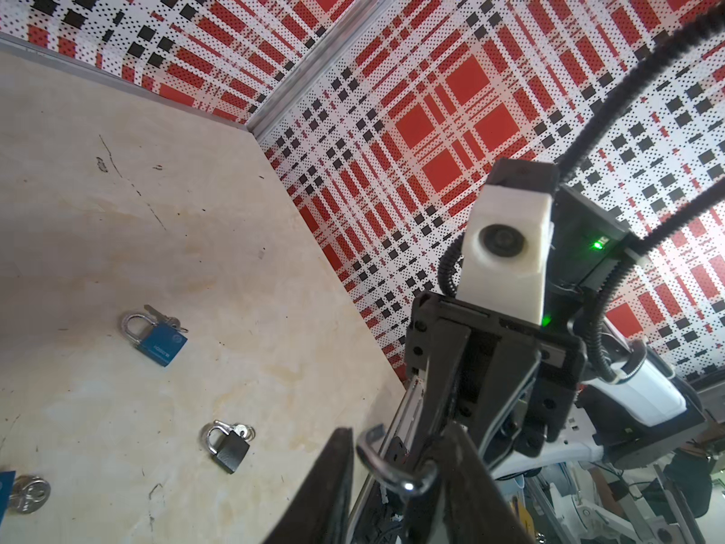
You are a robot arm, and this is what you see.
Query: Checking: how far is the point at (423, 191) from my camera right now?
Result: about 28.0 inches
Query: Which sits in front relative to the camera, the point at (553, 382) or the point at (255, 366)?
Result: the point at (553, 382)
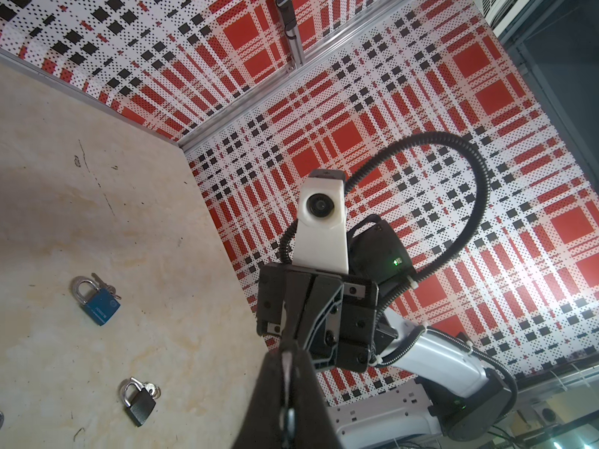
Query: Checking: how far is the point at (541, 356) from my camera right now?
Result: about 27.1 inches
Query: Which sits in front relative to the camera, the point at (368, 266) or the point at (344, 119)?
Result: the point at (368, 266)
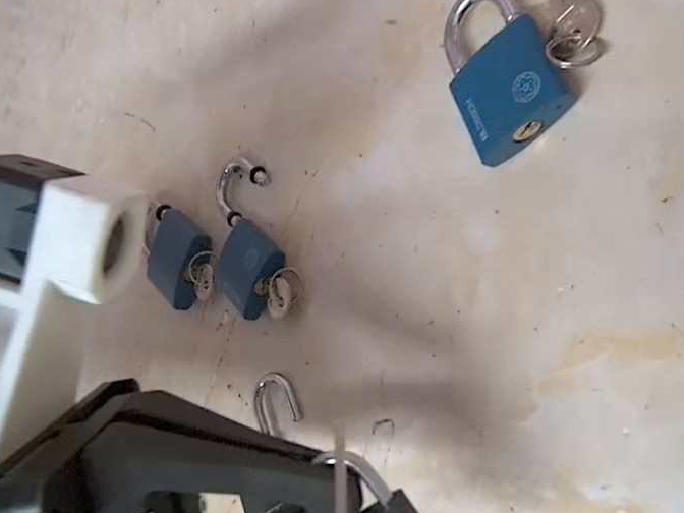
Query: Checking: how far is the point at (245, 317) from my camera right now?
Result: about 13.5 inches
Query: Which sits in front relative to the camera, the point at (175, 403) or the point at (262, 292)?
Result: the point at (175, 403)
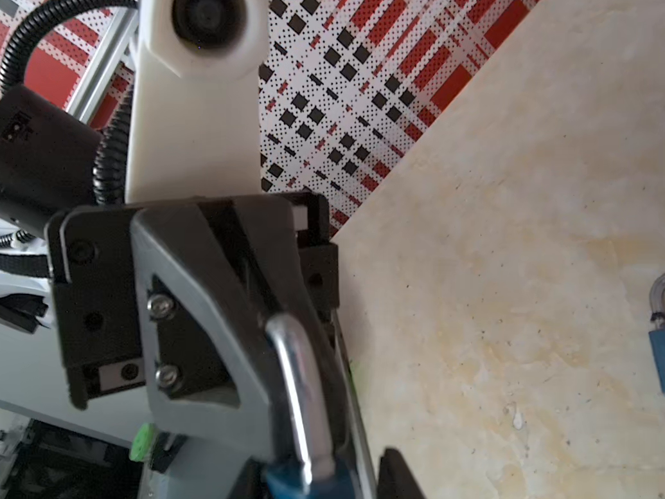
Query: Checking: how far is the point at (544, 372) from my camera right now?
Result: about 14.1 inches
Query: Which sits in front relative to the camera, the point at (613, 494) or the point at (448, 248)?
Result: the point at (613, 494)
